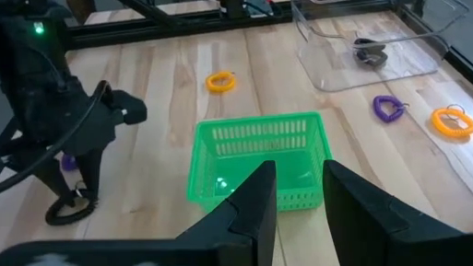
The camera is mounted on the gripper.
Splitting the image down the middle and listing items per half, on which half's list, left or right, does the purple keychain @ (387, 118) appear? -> right
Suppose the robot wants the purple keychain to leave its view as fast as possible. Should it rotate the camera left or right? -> left
